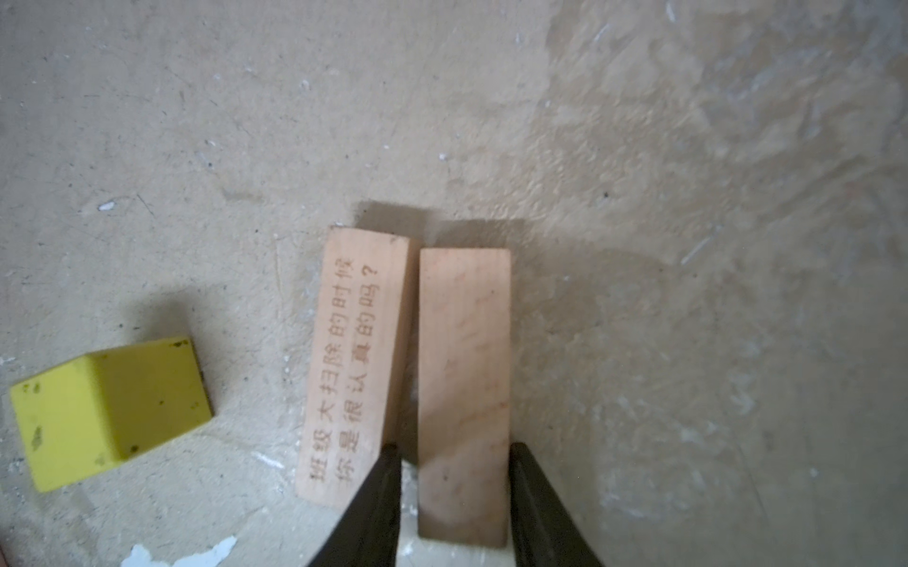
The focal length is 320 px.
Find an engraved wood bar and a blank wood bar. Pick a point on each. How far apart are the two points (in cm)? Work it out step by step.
Engraved wood bar: pixel (351, 363), depth: about 9.0 cm
Blank wood bar: pixel (464, 392), depth: about 8.5 cm
Offset in the image plane: about 3.2 cm
Depth offset = 9.0 - 8.5 = 0.5 cm
Total distance = sqrt(offset in the image plane^2 + depth offset^2) = sqrt(3.2^2 + 0.5^2) = 3.2 cm
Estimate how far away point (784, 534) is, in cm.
8.8
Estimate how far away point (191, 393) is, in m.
0.107
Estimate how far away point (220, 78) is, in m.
0.110
